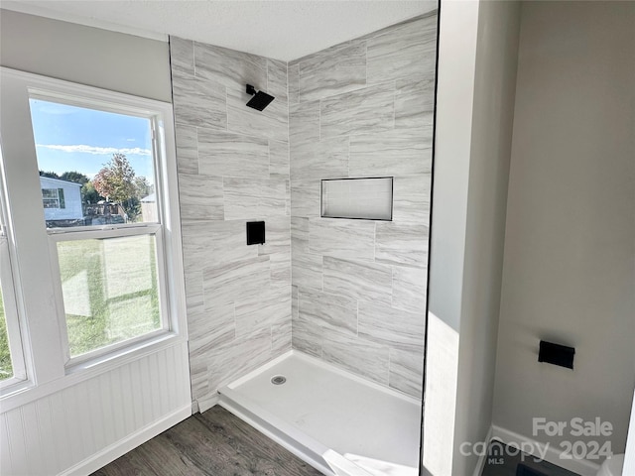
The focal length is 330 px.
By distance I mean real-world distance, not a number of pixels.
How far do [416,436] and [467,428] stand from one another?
22.6 inches

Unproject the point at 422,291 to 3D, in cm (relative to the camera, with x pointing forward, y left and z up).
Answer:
(221, -71, -36)

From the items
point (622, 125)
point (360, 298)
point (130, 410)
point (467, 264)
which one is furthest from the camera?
point (360, 298)

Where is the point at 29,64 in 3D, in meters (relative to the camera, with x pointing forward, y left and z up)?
(1.56, 1.38, 0.83)

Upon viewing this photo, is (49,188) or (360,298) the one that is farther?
(360,298)

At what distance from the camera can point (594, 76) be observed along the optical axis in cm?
161

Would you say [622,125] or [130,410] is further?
[130,410]

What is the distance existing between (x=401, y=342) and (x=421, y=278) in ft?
1.69

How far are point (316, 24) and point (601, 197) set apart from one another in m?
1.86

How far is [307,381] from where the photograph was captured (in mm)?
2637

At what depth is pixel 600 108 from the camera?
161 cm

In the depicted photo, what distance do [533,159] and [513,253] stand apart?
540 mm

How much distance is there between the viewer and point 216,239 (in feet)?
7.80

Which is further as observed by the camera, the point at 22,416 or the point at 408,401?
the point at 408,401

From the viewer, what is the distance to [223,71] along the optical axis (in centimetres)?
231

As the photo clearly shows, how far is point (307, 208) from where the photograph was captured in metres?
2.76

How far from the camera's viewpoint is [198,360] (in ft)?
7.74

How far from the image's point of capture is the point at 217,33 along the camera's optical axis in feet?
6.72

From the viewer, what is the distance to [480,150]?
130cm

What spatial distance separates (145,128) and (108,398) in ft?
5.38

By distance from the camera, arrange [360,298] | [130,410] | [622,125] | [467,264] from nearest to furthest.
[467,264] < [622,125] < [130,410] < [360,298]

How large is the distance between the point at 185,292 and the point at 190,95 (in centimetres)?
132

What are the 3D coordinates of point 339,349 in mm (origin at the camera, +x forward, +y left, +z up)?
(2715, -186, -929)
